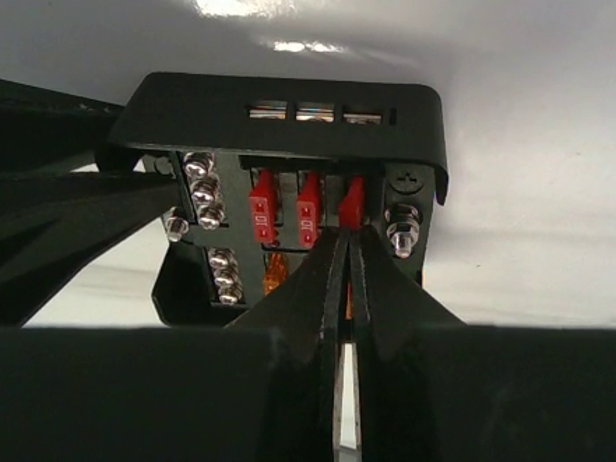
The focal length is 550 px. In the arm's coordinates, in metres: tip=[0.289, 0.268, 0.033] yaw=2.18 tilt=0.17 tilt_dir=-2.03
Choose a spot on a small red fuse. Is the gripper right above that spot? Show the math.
Small red fuse: pixel (263, 197)
Spot straight below the gripper: (342, 206)
Offset right in the picture ≈ -0.020 m
Offset up in the picture ≈ 0.009 m
Picture right, in the arm's axes = (cos(yaw), sin(yaw)) = (cos(2.18), sin(2.18)) = (-0.572, 0.820)
Picture up, in the arm's axes = (-sin(yaw), cos(yaw)) = (-0.820, -0.572)
Move = offset right * picture right + offset up * picture up = -0.020 * (-0.572, 0.820) + 0.009 * (-0.820, -0.572) = (0.004, -0.022) m
Target = tip + move = (0.289, 0.268) + (0.004, -0.022) = (0.293, 0.246) m
Length of the move = sqrt(0.004^2 + (-0.022)^2) = 0.022 m
Lined up (within 0.02 m)? 0.022 >= 0.02, so no
